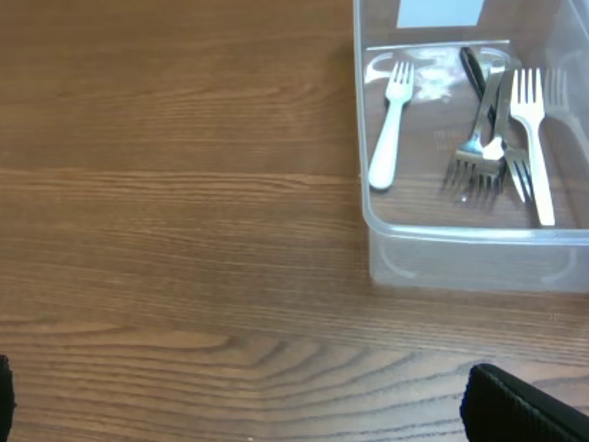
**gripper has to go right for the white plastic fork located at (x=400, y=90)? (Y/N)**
Y

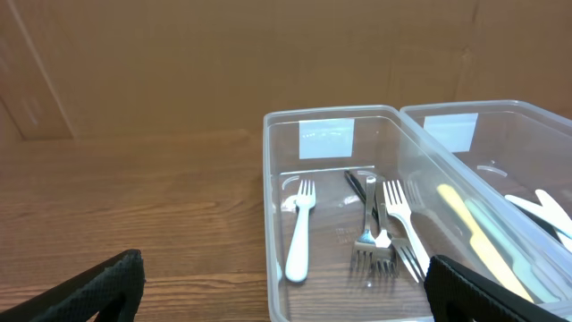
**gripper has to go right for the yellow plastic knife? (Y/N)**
Y

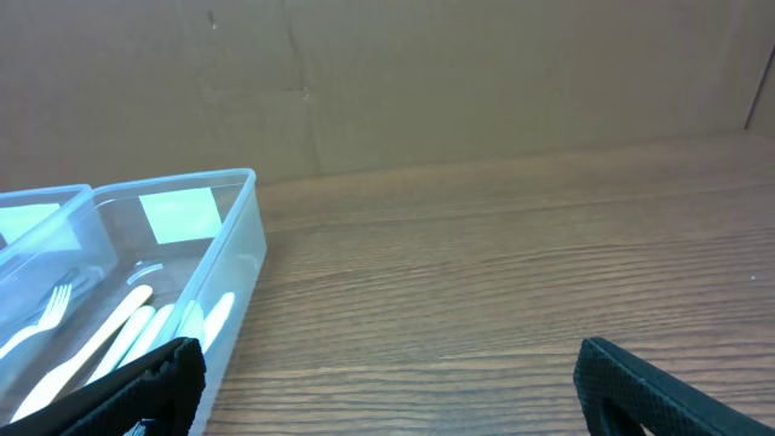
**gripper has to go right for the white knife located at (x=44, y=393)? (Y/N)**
N

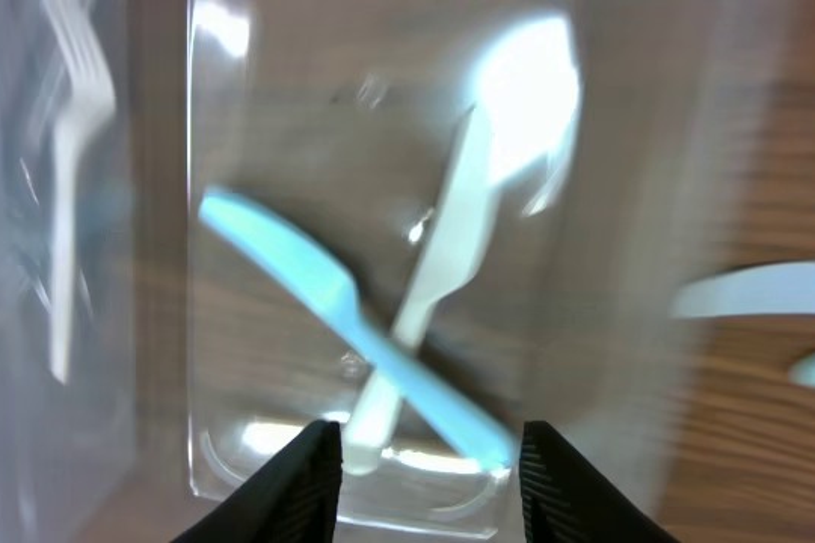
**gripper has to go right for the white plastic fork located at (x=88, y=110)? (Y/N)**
N

